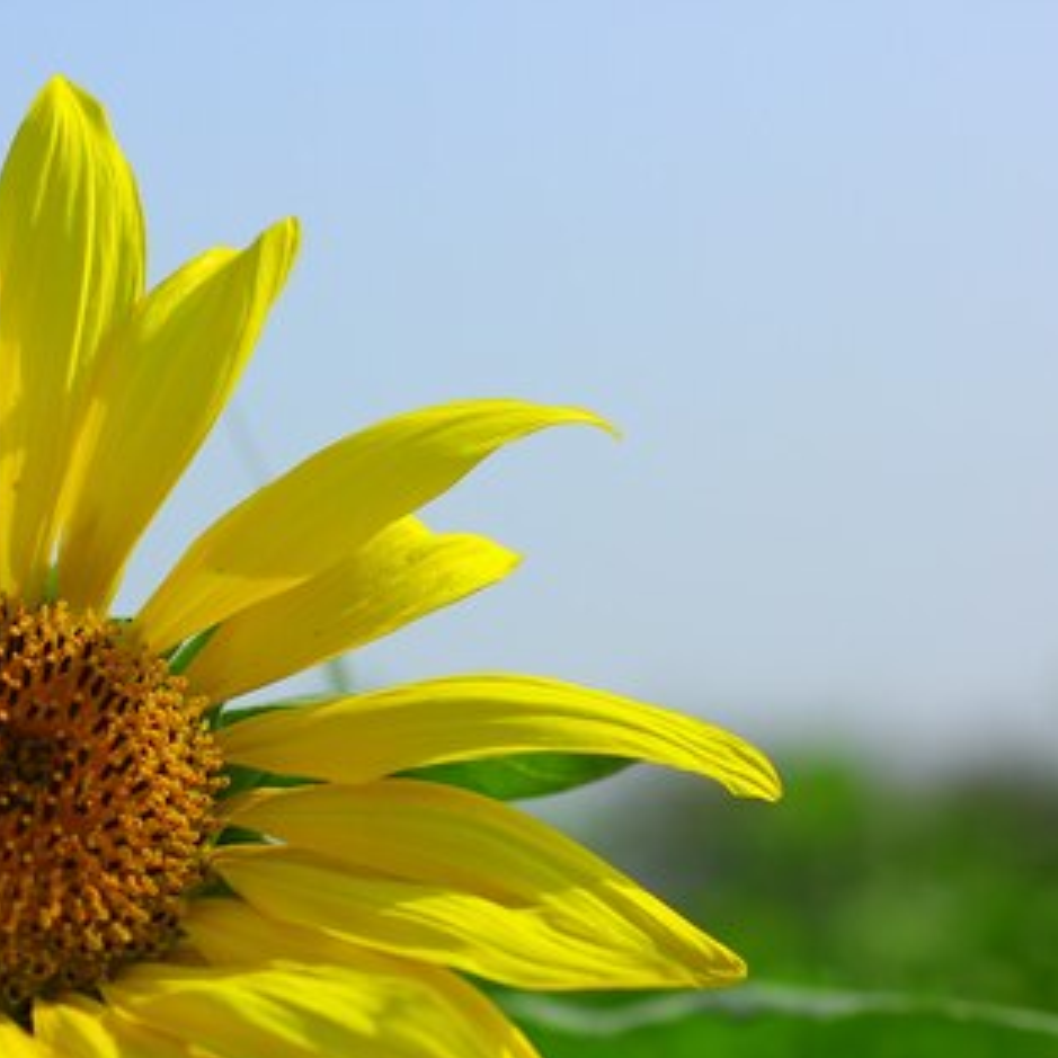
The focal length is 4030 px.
* **depth of the brown flower center:** 0.484 metres
* **estimated 3D distance, the green sepal located at 522,775 to the brown flower center located at 11,796:** 0.061 metres
* **the yellow petal located at 485,731 length:** 0.063 metres
